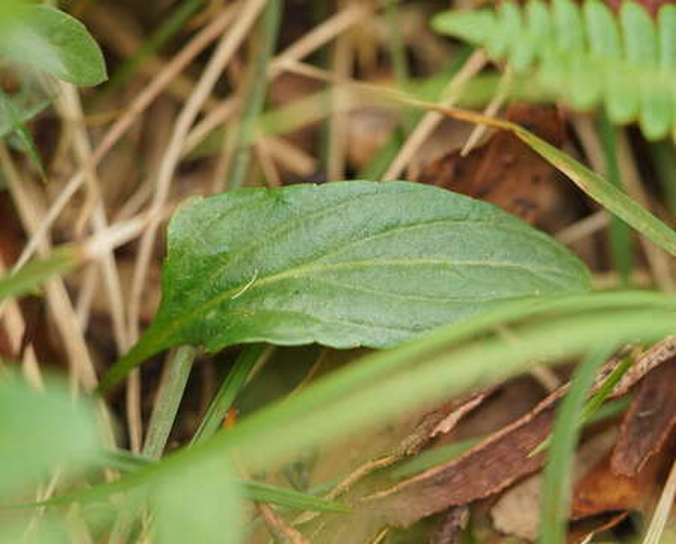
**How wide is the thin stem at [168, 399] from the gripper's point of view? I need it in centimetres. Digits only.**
0.2

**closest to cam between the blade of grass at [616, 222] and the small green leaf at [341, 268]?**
small green leaf

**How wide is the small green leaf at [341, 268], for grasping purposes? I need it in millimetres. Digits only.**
15

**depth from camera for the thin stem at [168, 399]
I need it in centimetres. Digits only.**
14.0

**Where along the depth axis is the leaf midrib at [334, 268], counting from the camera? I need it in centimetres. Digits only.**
13.6

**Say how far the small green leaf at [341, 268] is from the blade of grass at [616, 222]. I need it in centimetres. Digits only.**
4.0

